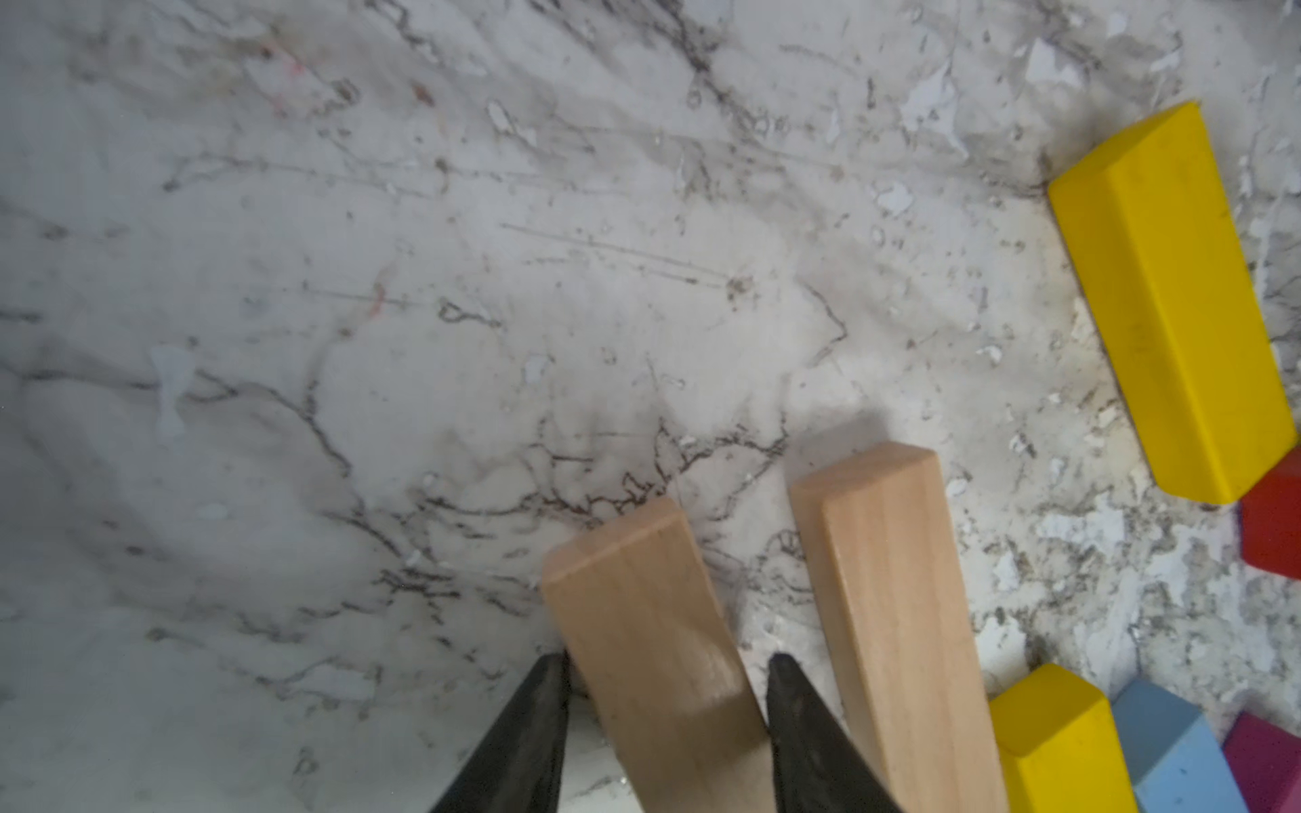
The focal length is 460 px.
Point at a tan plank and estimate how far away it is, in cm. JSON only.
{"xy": [625, 582], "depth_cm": 8.2}
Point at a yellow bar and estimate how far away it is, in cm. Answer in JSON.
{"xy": [1140, 204], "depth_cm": 10.3}
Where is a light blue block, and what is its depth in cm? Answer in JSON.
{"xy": [1181, 777], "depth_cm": 12.5}
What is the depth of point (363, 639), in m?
0.089
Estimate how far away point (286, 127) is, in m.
0.078
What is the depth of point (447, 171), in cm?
8.4
